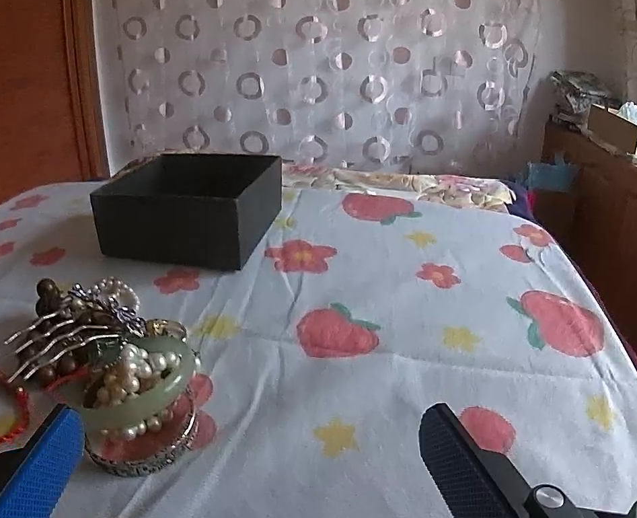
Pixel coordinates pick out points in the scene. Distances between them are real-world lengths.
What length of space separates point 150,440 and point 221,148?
2201 millimetres

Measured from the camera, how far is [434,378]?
0.212 m

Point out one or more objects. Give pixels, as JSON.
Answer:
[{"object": "jade bangle", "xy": [146, 402]}]

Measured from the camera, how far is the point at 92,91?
1.977m

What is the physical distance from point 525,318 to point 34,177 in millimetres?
1301

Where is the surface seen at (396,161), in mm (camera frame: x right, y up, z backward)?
(426, 523, -2161)

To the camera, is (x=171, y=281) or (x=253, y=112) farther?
(x=253, y=112)

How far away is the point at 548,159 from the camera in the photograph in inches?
75.43

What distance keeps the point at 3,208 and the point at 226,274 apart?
0.381m

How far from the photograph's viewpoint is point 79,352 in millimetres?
195

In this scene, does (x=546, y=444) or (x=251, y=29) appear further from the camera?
(x=251, y=29)

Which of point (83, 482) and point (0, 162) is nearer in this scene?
point (83, 482)

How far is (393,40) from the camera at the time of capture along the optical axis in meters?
1.862

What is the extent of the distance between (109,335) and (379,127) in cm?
206.9

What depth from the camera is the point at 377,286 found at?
29.3cm

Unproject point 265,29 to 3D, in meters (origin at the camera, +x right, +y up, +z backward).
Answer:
(-0.227, 1.184, -1.886)

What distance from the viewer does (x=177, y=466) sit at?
0.154m

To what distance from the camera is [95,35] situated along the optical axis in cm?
189.6
